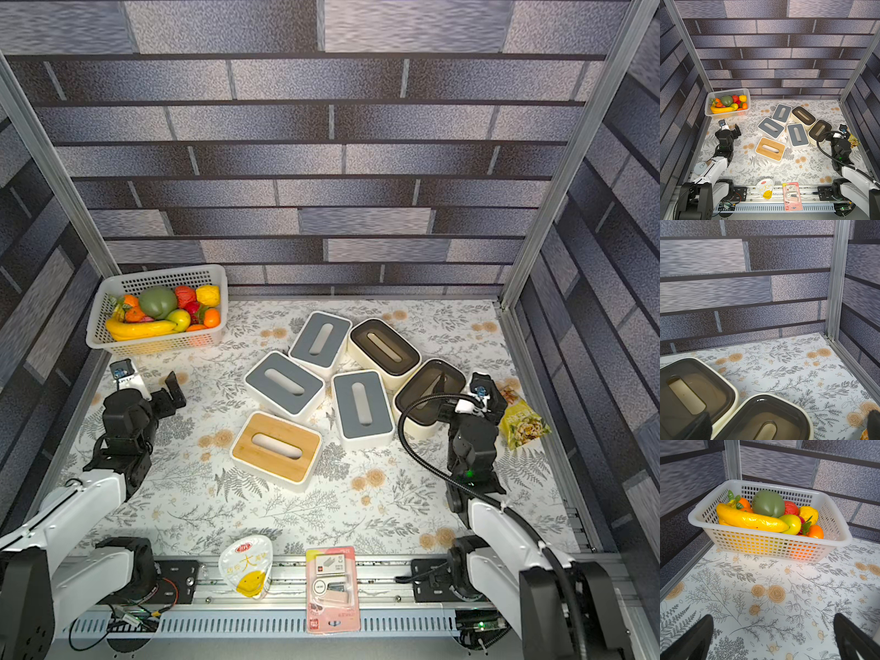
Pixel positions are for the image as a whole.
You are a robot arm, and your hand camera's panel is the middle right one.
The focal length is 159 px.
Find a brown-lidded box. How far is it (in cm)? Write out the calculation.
Location: (774, 414)
Edges: (719, 431), (813, 431)
Apparent span = 813 - 719 = 94 px
Real span ≈ 12.5 cm
Distance = focal length · real span / apparent span = 159 · 12.5 / 94 = 21.1 cm
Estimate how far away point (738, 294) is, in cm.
51.8
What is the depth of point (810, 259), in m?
0.533
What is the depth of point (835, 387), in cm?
36.5
